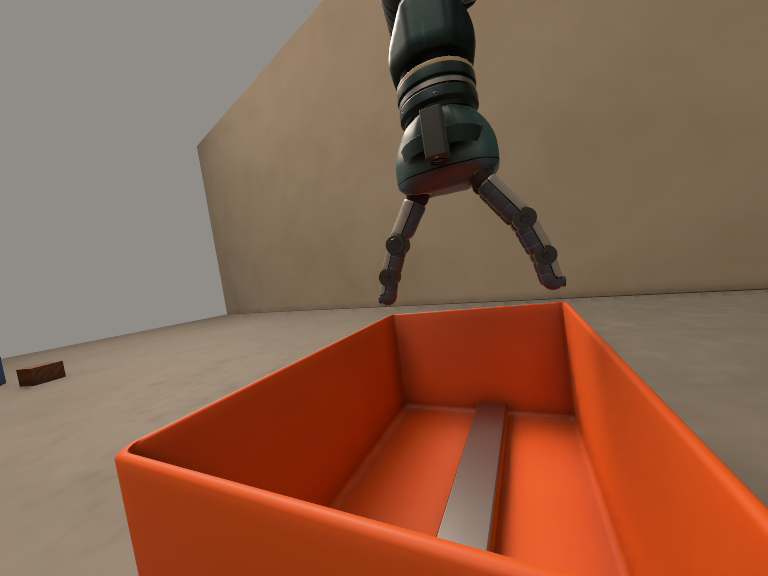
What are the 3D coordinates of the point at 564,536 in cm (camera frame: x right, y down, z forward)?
(12.4, 17.0, 19.6)

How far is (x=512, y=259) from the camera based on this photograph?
3.894 ft

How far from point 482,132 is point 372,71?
165.6 centimetres

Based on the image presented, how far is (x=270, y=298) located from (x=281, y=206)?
2.610ft

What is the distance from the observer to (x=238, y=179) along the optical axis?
2.544 meters

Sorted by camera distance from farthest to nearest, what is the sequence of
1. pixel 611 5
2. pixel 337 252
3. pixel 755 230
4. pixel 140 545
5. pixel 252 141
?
pixel 252 141 > pixel 337 252 > pixel 611 5 > pixel 755 230 > pixel 140 545

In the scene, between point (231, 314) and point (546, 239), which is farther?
point (231, 314)

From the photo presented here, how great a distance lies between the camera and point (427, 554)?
64 millimetres

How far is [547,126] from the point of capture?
1048 millimetres

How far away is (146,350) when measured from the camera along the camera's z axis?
53.69 inches

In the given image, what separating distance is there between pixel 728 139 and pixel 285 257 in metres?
2.260

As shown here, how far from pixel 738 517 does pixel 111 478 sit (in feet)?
1.771

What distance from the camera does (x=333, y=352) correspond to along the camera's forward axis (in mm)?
279

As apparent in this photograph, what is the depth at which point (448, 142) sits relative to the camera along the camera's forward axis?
7.55 inches

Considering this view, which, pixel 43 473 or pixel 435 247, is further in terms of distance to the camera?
pixel 435 247

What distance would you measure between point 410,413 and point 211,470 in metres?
0.274

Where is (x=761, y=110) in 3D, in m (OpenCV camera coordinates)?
(0.987, -0.464, 0.749)

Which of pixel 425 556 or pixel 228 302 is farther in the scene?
pixel 228 302

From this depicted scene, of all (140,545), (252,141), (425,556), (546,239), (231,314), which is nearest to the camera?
(425,556)

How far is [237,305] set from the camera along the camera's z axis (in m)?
2.912

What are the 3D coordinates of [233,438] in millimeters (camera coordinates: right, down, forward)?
(-94, 94, 179)

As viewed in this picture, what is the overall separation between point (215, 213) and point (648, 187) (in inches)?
130.23

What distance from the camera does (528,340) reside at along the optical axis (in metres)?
0.339
